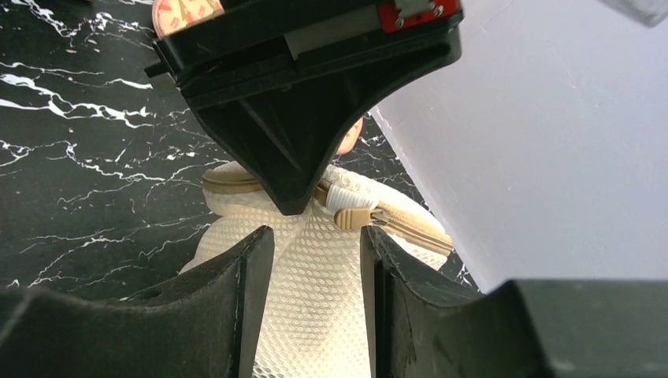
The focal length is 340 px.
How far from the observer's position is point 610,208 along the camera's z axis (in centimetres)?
47.9

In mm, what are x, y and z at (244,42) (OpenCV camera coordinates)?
(-26, -43, 97)

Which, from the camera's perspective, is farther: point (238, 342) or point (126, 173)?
point (126, 173)

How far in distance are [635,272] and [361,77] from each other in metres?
0.564

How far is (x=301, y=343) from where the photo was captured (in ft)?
0.588

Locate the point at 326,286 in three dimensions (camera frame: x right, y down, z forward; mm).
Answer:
(-4, 48, 174)

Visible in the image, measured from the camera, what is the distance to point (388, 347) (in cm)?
9.1

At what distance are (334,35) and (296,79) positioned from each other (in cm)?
1.9

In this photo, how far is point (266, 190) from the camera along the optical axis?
16.8 centimetres

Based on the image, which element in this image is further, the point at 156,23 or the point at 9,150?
the point at 156,23

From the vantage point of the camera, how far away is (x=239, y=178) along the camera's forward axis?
7.32 inches

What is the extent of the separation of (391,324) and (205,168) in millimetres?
316

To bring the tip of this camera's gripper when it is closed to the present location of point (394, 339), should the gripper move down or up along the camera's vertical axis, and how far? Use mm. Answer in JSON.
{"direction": "down", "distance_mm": 19}

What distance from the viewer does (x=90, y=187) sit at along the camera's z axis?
0.278 metres

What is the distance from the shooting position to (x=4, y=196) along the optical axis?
23.9 cm

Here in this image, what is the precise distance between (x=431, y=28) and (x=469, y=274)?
57.1 centimetres

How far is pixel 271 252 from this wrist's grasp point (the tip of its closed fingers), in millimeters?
22

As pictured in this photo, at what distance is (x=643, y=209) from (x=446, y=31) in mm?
539

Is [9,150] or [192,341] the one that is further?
[9,150]

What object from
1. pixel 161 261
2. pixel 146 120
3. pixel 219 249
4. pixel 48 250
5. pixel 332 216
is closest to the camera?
pixel 332 216

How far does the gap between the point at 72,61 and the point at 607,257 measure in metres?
0.704

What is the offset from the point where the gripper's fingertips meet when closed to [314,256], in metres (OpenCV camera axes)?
(-0.002, 0.015, 0.023)

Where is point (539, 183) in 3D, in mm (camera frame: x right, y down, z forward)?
(322, -15, 532)

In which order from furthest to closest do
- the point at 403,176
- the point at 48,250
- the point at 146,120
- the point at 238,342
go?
the point at 403,176, the point at 146,120, the point at 48,250, the point at 238,342

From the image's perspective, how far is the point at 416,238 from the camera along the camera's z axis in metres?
0.171

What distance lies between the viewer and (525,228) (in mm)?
552

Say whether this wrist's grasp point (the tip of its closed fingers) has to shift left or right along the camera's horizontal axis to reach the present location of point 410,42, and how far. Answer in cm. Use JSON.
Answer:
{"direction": "right", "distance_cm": 2.9}
